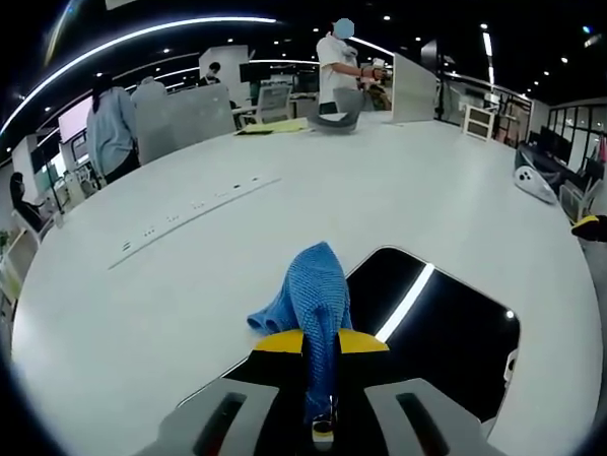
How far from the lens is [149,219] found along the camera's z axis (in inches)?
11.03

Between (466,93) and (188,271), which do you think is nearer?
(188,271)

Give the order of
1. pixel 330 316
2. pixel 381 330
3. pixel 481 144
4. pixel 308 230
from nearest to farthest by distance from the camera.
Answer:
1. pixel 330 316
2. pixel 381 330
3. pixel 308 230
4. pixel 481 144

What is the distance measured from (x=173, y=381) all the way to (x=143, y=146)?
922 mm

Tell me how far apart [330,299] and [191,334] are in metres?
0.112

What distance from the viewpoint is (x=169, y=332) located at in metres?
0.132

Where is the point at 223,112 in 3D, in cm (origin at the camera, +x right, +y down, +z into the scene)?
(-37.1, -53.1, 83.4)

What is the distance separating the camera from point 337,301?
11.1cm

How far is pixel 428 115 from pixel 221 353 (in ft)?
5.304

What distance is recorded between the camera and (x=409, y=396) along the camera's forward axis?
0.150 feet

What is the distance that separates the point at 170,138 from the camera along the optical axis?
72.8 cm

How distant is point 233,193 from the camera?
1.036ft

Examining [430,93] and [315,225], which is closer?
[315,225]

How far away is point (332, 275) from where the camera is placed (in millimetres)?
129

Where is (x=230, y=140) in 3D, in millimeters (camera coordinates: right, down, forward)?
(-255, -304, 675)

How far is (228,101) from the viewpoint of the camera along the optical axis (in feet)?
2.730

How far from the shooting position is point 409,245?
198 mm

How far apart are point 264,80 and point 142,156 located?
353.7 centimetres

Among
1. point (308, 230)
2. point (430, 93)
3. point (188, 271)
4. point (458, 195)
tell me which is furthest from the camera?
point (430, 93)

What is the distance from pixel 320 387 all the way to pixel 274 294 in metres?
0.093

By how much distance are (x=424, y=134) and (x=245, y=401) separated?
912 mm

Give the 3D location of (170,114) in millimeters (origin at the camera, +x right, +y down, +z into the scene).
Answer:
(-578, -489, 693)
